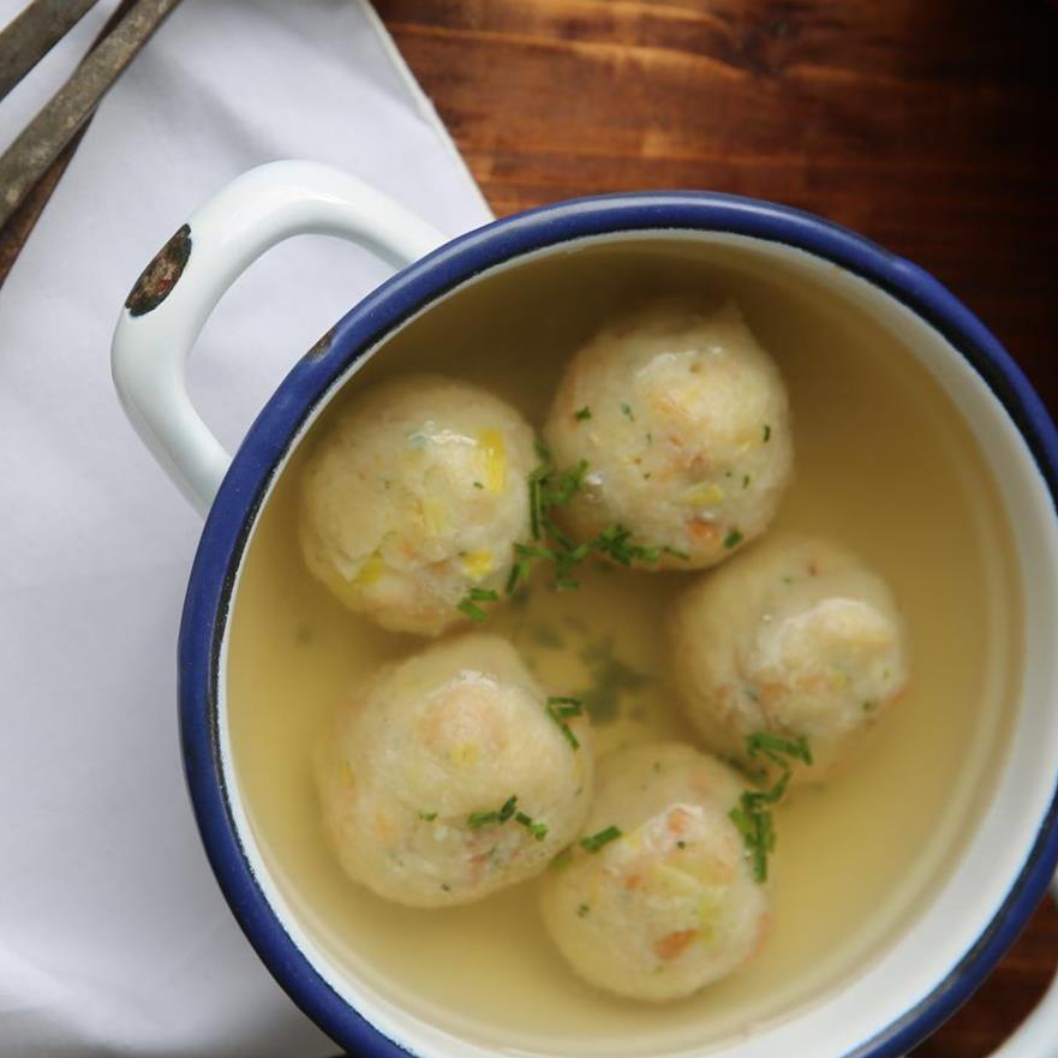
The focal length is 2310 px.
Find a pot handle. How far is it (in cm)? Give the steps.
Location: (213, 276)
Edge pixels: (130, 423), (340, 172)
Span in the image = sqrt((340 - 130)^2 + (423 - 172)^2) = 327 px
Physical span ≈ 5.4 cm
Distance = focal length * physical span / span in the image = 2310 * 5.4 / 327 = 38.1 cm
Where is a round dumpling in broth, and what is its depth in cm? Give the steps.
Location: (452, 776)
Edge pixels: (335, 852), (584, 719)
Span in the image = sqrt((584 - 335)^2 + (852 - 719)^2) = 282 px
Physical span ≈ 5.1 cm
Distance = focal length * physical span / span in the image = 2310 * 5.1 / 282 = 41.8 cm
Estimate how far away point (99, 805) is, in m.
0.46
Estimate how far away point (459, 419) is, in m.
0.42
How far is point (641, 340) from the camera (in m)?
0.42
